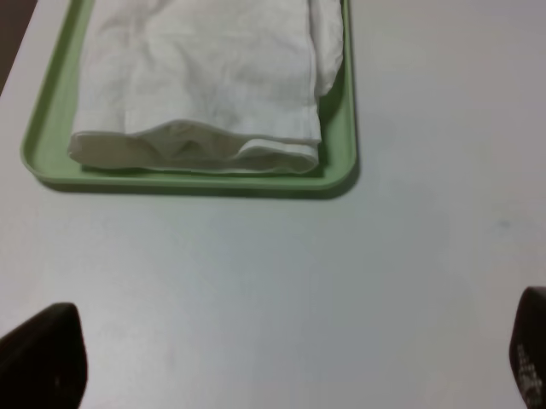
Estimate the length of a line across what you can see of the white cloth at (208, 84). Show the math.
True size ≈ 15.3 cm
Endpoints: (80, 82), (317, 86)
Apparent size = sqrt((317 - 80)^2 + (86 - 82)^2) = 237 px
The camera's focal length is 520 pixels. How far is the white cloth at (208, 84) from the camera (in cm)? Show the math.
Distance from the camera = focal length * true size / apparent size = 520 * 15.3 / 237 = 33.6 cm
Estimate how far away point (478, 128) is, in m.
0.356
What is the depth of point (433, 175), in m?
0.338
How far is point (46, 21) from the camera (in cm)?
42.7
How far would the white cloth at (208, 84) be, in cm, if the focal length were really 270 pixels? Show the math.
Distance from the camera = focal length * true size / apparent size = 270 * 15.3 / 237 = 17.4 cm
